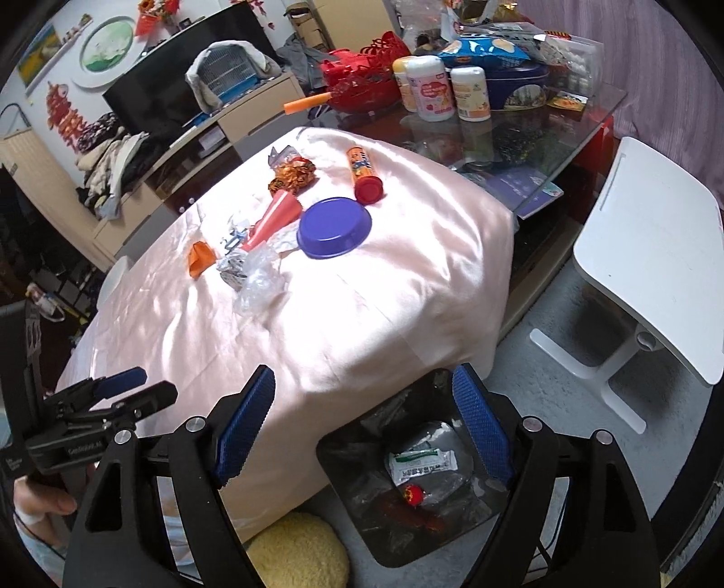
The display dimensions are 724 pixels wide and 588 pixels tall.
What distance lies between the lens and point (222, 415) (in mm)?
76

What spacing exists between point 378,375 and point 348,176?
236mm

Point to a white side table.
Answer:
(647,252)

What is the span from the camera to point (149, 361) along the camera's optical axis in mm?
270

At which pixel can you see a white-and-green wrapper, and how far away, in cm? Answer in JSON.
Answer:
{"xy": [420, 462], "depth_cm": 42.6}

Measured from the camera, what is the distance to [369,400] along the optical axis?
0.817 ft

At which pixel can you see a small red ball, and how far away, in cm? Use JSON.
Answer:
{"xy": [412, 495], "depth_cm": 39.3}

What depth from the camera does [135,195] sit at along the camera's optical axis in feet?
3.425

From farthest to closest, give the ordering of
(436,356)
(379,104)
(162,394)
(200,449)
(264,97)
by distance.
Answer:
1. (264,97)
2. (379,104)
3. (436,356)
4. (162,394)
5. (200,449)

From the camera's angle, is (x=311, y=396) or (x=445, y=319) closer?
(x=311, y=396)

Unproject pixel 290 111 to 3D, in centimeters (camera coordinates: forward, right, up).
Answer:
(41.8, -13.1, 34.2)

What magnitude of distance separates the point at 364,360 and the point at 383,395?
0.262ft

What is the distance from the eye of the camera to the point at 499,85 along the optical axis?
11.45 inches

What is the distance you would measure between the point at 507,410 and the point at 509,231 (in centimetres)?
18.6

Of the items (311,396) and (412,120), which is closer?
(311,396)

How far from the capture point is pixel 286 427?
0.196 metres

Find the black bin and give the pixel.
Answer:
(348,474)

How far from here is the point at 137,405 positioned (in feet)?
0.413

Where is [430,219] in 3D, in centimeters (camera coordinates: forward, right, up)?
(23.2, 6.0, 6.9)

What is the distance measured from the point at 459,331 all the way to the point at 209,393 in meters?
0.236

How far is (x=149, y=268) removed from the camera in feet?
1.390
